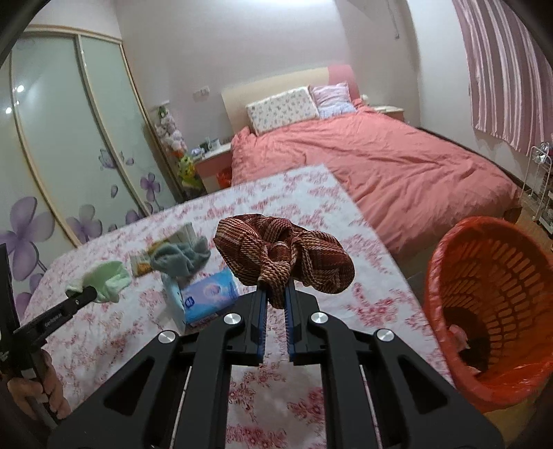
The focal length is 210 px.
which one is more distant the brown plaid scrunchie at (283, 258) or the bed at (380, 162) The bed
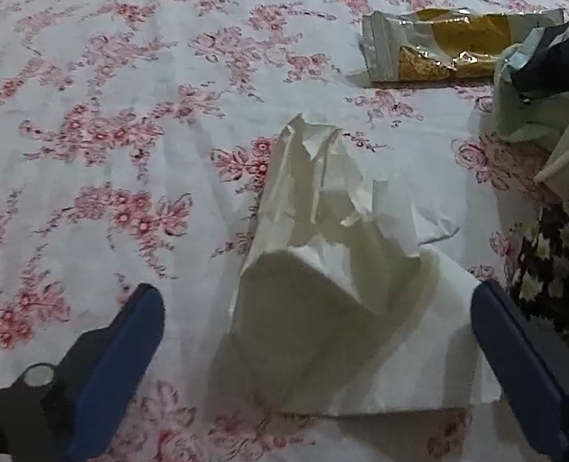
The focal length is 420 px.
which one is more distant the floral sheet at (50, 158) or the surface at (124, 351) The floral sheet at (50, 158)
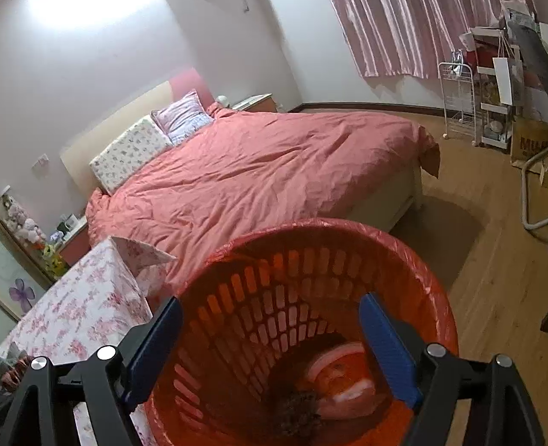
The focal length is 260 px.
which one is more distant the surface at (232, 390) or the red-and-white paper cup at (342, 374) The red-and-white paper cup at (342, 374)
